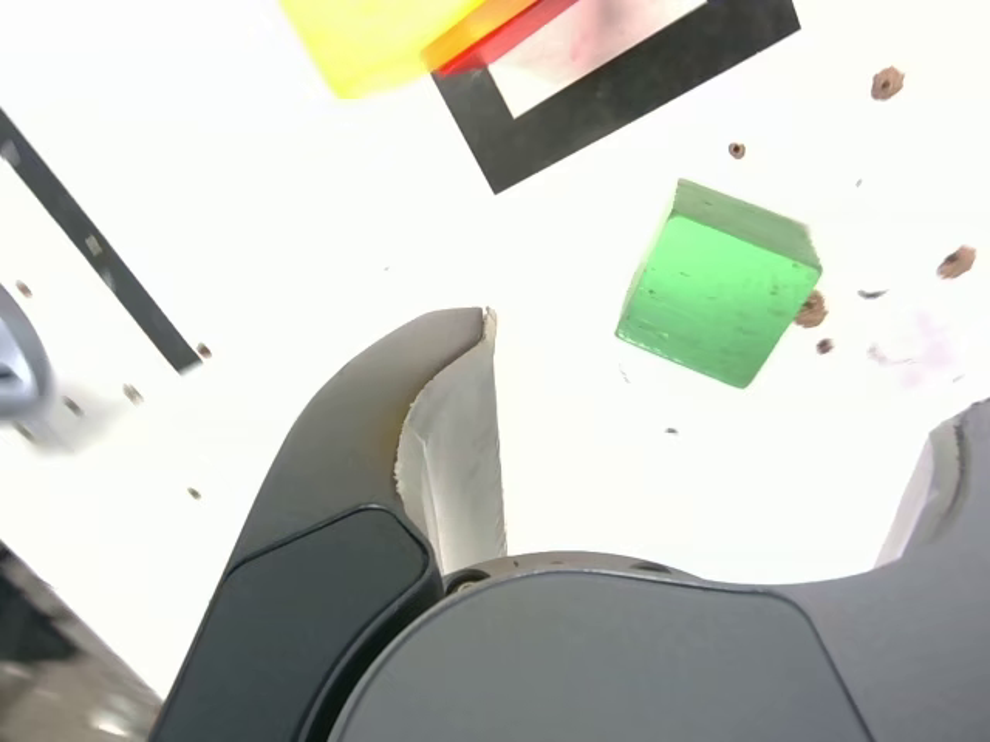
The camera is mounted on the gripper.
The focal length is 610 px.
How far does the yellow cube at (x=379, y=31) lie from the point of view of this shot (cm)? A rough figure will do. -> 11 centimetres
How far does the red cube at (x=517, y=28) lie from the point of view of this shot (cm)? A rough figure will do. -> 15 centimetres
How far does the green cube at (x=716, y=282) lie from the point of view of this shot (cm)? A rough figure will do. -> 15 centimetres
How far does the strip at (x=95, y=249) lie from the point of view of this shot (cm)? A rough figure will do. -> 27 centimetres
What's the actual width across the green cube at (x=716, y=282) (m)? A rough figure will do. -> 0.04 metres
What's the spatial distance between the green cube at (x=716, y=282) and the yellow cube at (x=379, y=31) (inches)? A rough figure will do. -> 4 inches
